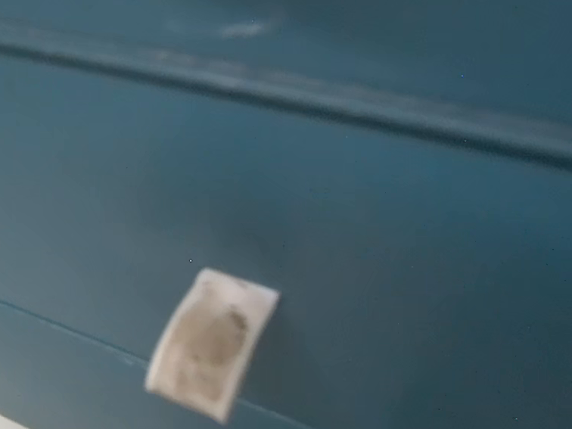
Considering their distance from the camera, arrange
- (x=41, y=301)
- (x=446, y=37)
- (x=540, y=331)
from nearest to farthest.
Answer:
1. (x=446, y=37)
2. (x=540, y=331)
3. (x=41, y=301)

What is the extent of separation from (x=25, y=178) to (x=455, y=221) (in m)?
0.069

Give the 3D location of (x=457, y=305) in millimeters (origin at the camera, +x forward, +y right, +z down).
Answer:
(80, 23, 12)

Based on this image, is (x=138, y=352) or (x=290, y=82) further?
(x=138, y=352)

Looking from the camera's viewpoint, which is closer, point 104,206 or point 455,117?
point 455,117

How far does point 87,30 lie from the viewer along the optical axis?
6.5 cm

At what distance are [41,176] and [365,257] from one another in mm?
55

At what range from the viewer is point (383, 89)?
63 millimetres

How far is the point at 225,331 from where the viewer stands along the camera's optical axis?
3.07 inches

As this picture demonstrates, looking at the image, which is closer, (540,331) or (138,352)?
(540,331)

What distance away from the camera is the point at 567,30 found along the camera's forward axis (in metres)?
0.057

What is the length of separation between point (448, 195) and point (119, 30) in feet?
0.151

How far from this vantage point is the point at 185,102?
0.068 metres

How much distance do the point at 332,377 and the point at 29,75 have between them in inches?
2.80

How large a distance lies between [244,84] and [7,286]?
0.264 feet

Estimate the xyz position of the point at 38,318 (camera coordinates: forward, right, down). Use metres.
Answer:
(0.114, -0.060, 0.024)

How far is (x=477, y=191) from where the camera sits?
0.224 feet

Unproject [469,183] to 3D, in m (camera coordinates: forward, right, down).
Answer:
(0.068, 0.021, -0.003)

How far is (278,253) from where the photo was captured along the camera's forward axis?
82 mm

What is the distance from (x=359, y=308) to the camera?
0.277 ft

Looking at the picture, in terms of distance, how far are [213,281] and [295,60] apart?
38 mm

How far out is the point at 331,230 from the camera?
76mm

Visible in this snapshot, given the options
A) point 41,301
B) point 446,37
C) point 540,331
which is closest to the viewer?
point 446,37
